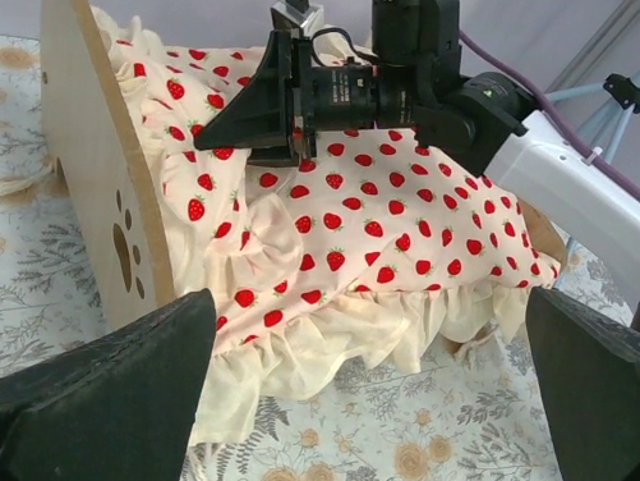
How far back from the lens is pixel (328, 1)?
a. 77.0 centimeters b. 40.6 centimeters
Answer: a
How far do you reckon the cream strawberry-print ruffled blanket @ (348, 239) is from pixel (201, 452)?
a. 24.1 centimeters b. 42.8 centimeters c. 76.1 centimeters
Answer: a
Is the separation between the cream strawberry-print ruffled blanket @ (348, 239) and the camera under 30 centimeters?
a. Yes b. No
Answer: b
Camera distance of pixel (348, 264)?
a. 48.2 centimeters b. 74.3 centimeters
Answer: a
Please report the distance between the lens and pixel (429, 278).
a. 52.8 centimeters b. 30.8 centimeters
Answer: a
How far is pixel (434, 465) from me, looking through this camera?
a. 10.5 centimeters b. 18.8 centimeters c. 33.4 centimeters d. 59.4 centimeters
Answer: d
Find the depth of pixel (593, 458).
a. 10.0 centimeters b. 4.7 centimeters
Answer: a
Looking at this photo, what's the depth of pixel (201, 452)?
a. 52.5 centimeters b. 31.2 centimeters
Answer: a
